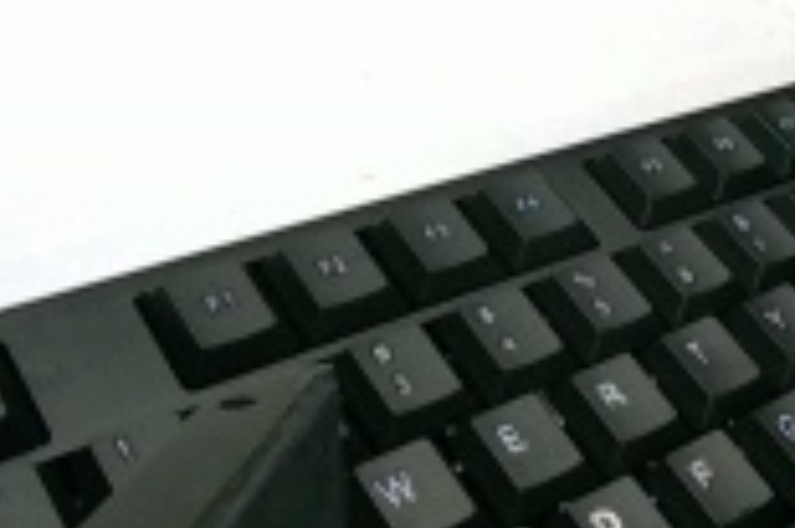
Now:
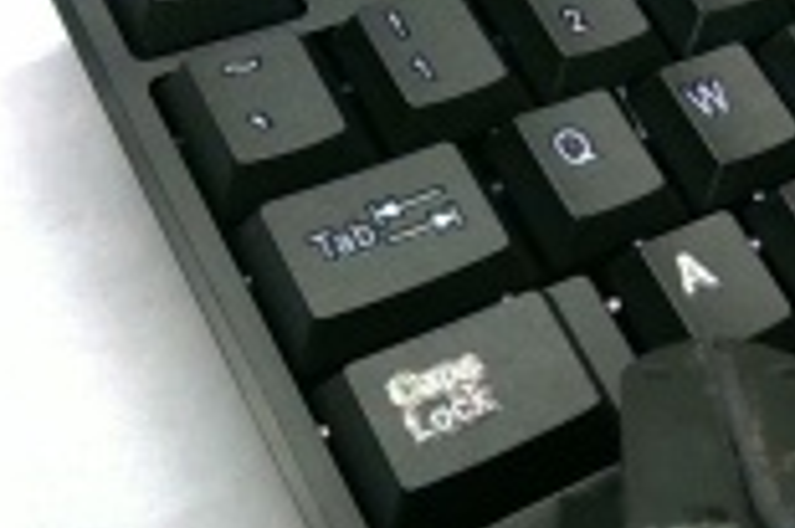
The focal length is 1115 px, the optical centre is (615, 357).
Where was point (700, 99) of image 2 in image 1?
[387, 490]
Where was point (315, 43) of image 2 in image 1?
[53, 468]
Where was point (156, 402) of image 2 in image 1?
out of view
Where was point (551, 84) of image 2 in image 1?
hidden
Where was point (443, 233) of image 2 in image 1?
out of view
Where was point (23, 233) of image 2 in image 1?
out of view
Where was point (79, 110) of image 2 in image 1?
out of view
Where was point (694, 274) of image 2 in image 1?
out of view
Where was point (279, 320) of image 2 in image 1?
out of view
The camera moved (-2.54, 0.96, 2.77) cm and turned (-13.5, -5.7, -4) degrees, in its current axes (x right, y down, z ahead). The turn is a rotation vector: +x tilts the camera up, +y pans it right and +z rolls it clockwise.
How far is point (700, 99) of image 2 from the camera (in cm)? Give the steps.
Match in image 1: (387, 490)
Lens distortion: small
With the camera's turn undone = (387, 490) rotated by (13.5, 5.7, 4) degrees = (501, 214)
Disparity in x = 501 − 700 = -199 px
Pixels from centre = 501 − 615 = -114 px
Depth = (focal length × move right − pixels from centre × move ahead) / disparity = (1115 × (-2.54) − (-114) × 2.77) / (-199) = (-2832.1 − (-315.78)) / (-199) = -2516.32 / (-199) = 12.6 cm
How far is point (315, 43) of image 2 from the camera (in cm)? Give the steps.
Match in image 1: (53, 468)
Lens distortion: small
With the camera's turn undone = (53, 468) rotated by (13.5, 5.7, 4) degrees = (185, 170)
Disparity in x = 185 − 315 = -130 px
Pixels from centre = 185 − 615 = -430 px
Depth = (focal length × move right − pixels from centre × move ahead) / disparity = (1115 × (-2.54) − (-430) × 2.77) / (-130) = (-2832.1 − (-1191.1)) / (-130) = -1641 / (-130) = 12.6 cm
